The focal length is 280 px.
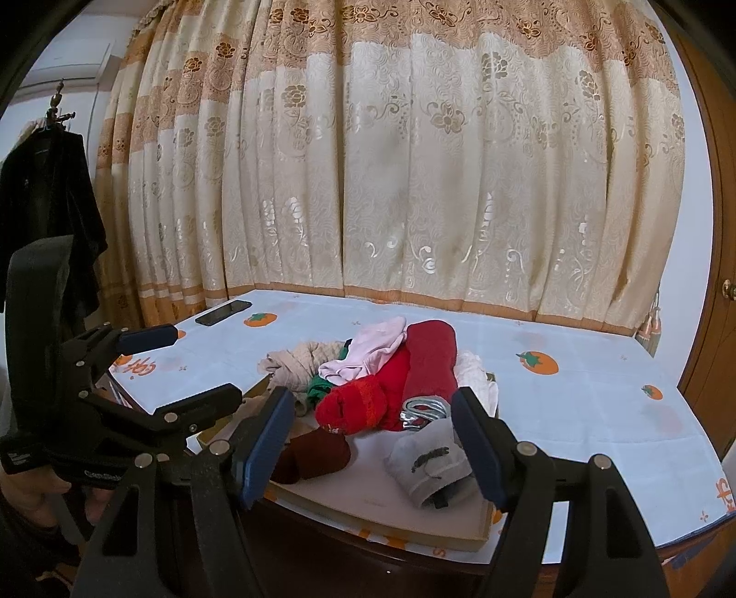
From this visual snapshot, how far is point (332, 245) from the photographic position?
0.727m

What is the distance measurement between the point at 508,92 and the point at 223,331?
0.833m

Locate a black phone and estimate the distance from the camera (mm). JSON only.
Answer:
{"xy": [223, 313], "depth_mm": 684}

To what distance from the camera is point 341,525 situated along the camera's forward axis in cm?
19.8

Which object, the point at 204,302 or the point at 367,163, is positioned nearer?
the point at 367,163

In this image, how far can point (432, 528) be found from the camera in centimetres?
19.2

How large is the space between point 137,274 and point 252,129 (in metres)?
1.027

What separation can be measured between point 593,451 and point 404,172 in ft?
2.137

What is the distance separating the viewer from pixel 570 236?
489 mm

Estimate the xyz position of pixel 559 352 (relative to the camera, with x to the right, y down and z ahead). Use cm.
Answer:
(37.4, 7.1, 46.9)

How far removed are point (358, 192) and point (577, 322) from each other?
2.062 ft

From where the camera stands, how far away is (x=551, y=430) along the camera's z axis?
289mm

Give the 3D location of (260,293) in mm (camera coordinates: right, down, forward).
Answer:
(-351, -74, 847)

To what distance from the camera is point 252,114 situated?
2.007 feet

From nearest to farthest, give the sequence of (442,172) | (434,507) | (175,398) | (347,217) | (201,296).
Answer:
(434,507)
(175,398)
(442,172)
(347,217)
(201,296)

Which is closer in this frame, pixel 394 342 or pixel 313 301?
pixel 394 342

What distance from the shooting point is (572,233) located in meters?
0.485

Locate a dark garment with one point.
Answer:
[46, 193]

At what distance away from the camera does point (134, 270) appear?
1.097 m

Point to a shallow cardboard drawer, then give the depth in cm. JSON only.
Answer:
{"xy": [396, 529], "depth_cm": 17.6}
